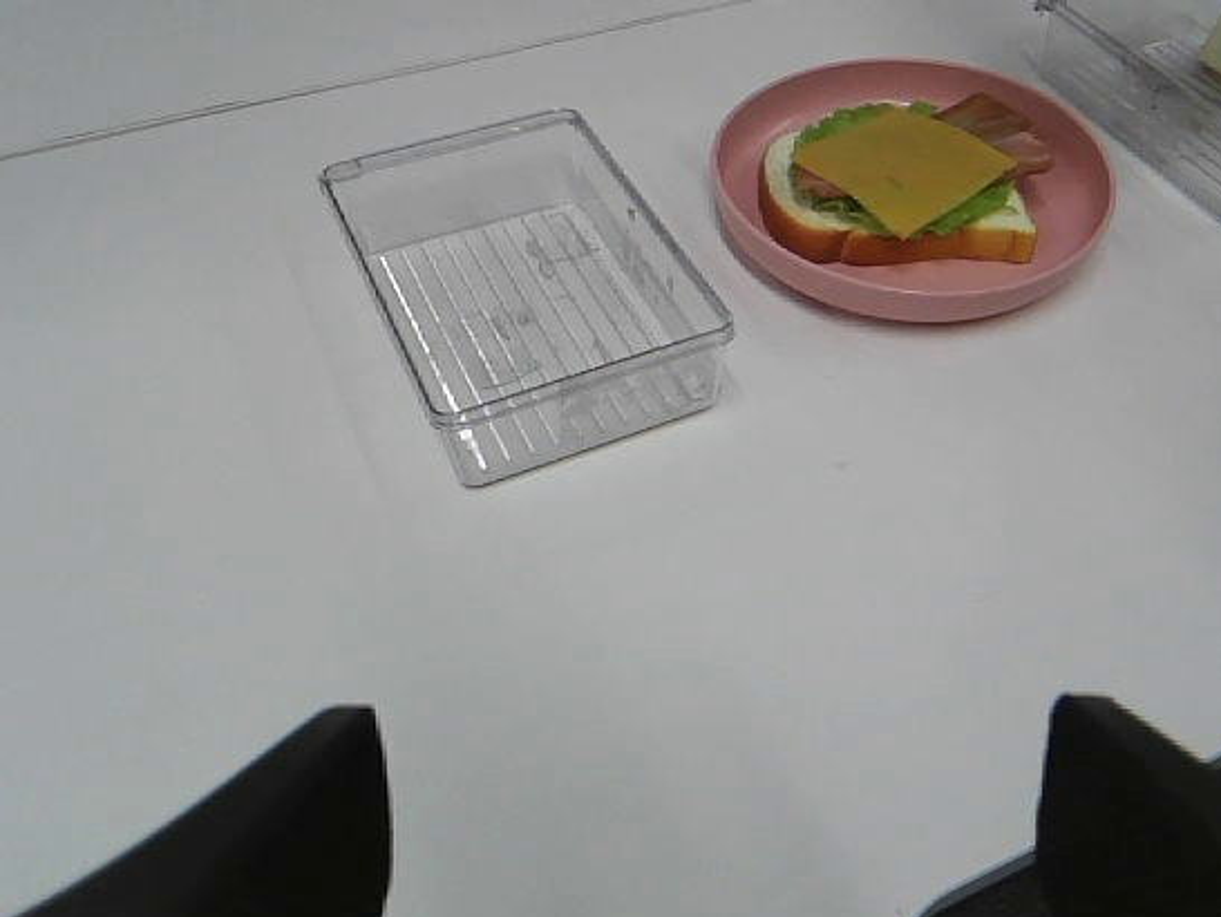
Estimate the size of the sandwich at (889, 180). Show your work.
Actual size: about 13.6 cm
Edges: (761, 182), (1022, 178)
Apparent size = sqrt((1022 - 761)^2 + (182 - 178)^2) = 261 px
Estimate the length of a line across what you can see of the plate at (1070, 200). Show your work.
Actual size: about 20.3 cm
Edges: (716, 190), (1114, 190)
Apparent size = 1114 - 716 = 398 px
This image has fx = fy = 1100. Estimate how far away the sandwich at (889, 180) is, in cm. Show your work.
Depth = focal length * actual size / apparent size = 1100 * 13.6 / 261 = 57.3 cm
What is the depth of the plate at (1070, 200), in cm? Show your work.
Depth = focal length * actual size / apparent size = 1100 * 20.3 / 398 = 56.1 cm
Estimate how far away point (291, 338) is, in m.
0.53
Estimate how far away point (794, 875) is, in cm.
36.3
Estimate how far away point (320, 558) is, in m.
0.44
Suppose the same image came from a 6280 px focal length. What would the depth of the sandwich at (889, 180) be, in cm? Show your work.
Depth = focal length * actual size / apparent size = 6280 * 13.6 / 261 = 327.2 cm
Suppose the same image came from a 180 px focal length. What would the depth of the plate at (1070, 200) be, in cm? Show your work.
Depth = focal length * actual size / apparent size = 180 * 20.3 / 398 = 9.2 cm
